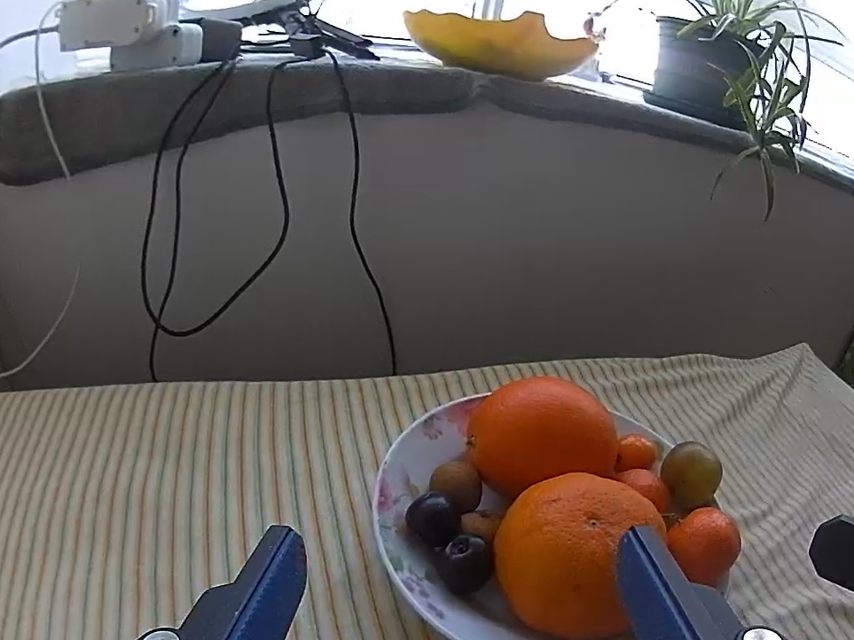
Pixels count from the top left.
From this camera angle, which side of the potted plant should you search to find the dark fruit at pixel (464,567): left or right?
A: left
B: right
A
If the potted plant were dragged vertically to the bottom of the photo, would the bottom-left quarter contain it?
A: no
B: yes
A
